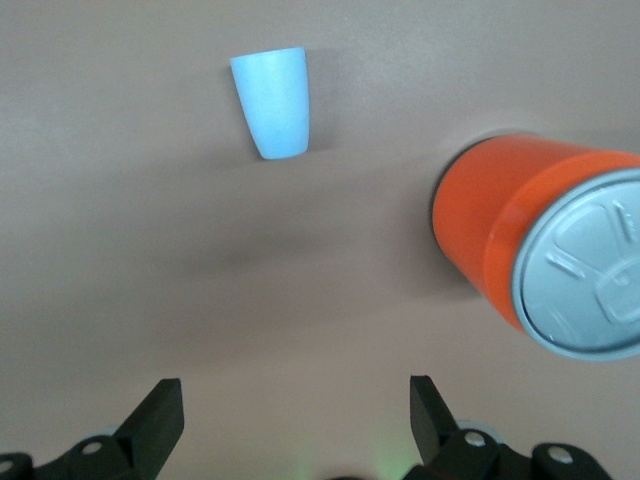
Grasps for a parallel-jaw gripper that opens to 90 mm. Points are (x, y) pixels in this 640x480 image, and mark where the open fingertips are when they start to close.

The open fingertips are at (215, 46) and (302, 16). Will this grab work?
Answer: No

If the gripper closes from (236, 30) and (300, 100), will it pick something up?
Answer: No

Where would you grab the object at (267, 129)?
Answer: [[238, 112], [313, 100]]

